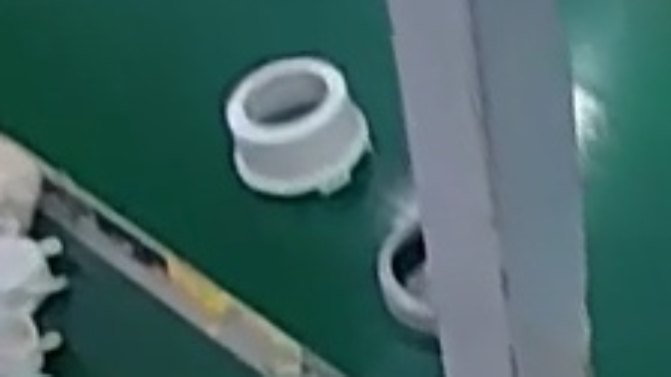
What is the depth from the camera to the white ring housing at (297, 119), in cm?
68.7
